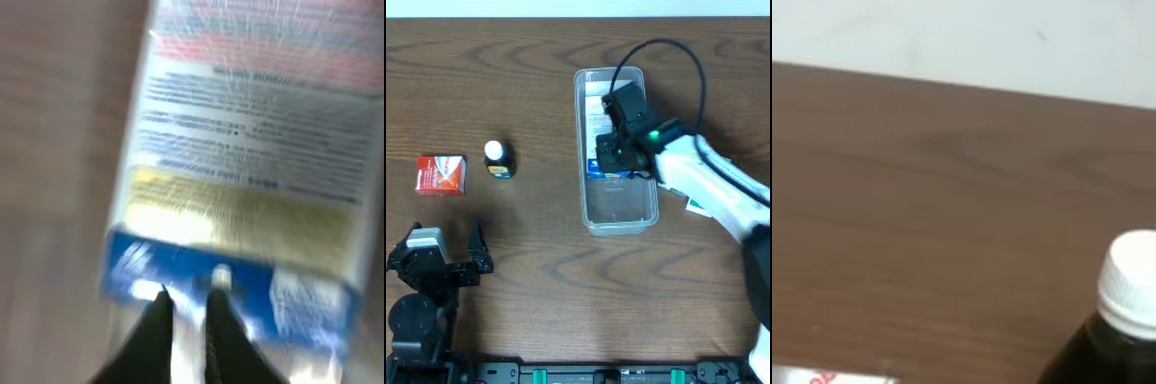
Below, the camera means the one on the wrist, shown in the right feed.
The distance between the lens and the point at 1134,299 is 23.8 centimeters.
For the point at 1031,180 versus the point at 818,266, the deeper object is the point at 1031,180.
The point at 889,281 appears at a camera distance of 40.6 centimeters.
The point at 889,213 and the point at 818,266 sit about 6.3 centimeters from each other.
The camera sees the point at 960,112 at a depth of 58.3 centimeters.
